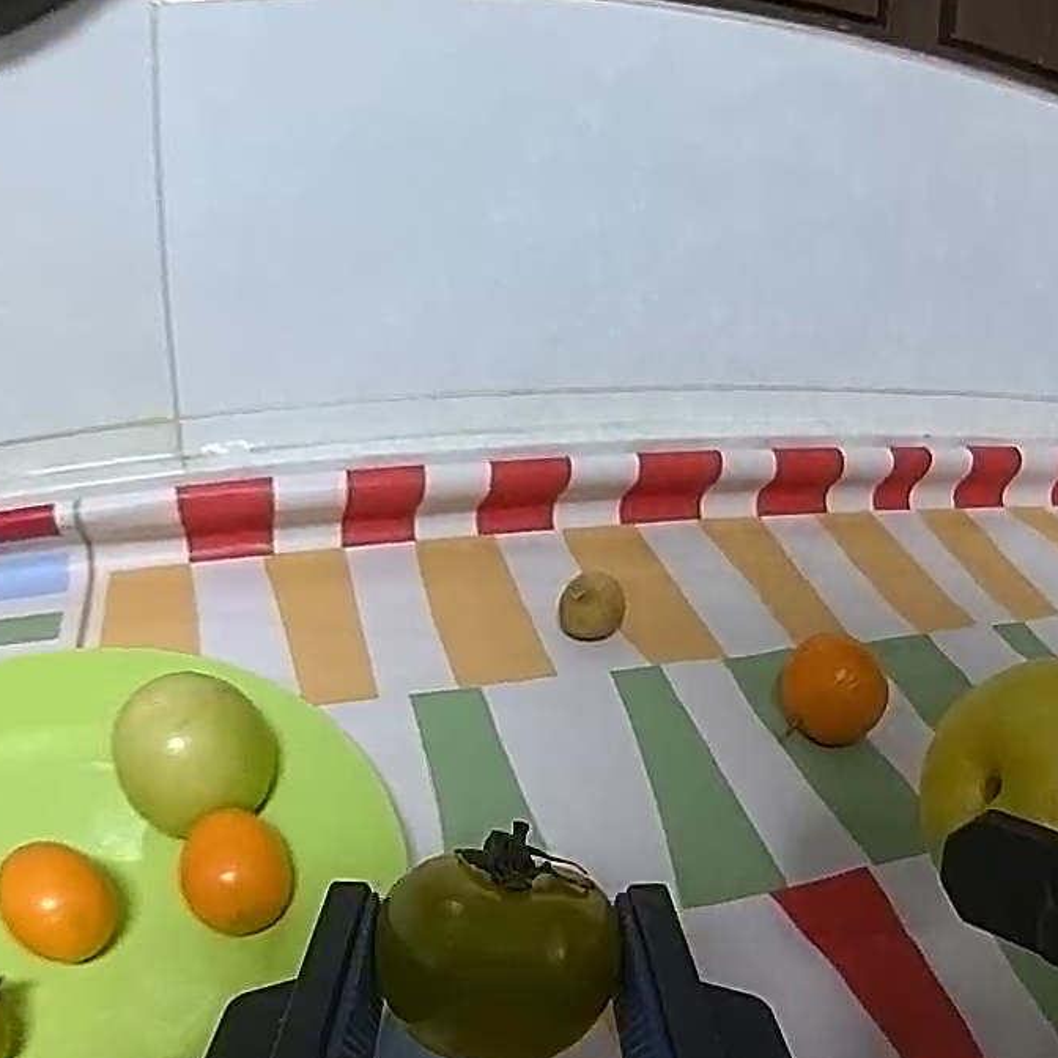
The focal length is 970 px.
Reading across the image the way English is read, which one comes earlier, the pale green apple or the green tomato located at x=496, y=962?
The pale green apple.
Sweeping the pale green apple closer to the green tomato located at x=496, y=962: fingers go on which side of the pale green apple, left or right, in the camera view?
Left.
